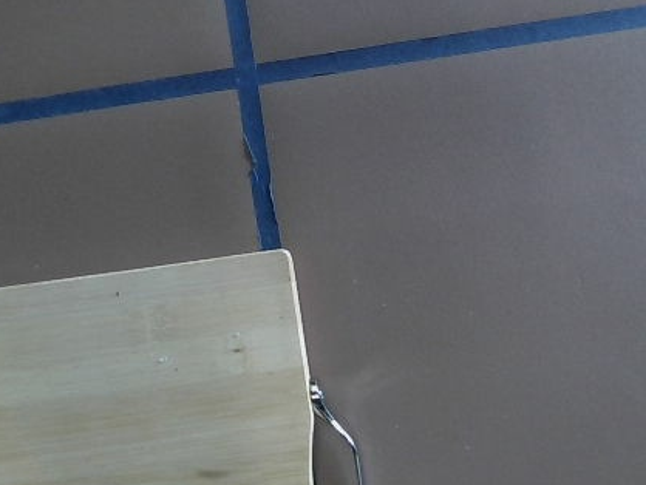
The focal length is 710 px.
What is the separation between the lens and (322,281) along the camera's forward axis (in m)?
0.345

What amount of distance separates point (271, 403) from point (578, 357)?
14.9 centimetres

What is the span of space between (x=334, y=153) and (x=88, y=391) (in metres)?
0.161

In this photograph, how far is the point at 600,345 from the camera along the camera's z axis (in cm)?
33.9

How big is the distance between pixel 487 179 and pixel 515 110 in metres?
0.036

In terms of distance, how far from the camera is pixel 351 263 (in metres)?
0.345

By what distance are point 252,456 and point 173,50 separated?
7.76 inches

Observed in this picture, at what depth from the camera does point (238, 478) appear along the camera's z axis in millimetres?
332

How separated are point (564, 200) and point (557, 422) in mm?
108

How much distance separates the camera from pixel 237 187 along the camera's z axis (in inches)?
13.70

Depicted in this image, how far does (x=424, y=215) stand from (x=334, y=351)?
3.10 inches

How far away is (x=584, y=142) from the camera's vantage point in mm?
340

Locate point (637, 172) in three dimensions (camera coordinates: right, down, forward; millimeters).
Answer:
(151, -34, 338)

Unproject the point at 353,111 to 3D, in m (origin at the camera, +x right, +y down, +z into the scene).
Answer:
(0.015, -0.063, 0.346)

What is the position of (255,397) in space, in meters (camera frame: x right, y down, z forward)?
(-0.031, 0.072, 0.332)

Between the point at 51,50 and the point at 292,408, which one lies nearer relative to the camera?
the point at 292,408

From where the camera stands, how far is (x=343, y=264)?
345 mm

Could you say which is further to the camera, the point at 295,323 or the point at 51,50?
the point at 51,50

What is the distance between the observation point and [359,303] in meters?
0.344

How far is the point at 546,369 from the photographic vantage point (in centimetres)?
34.0
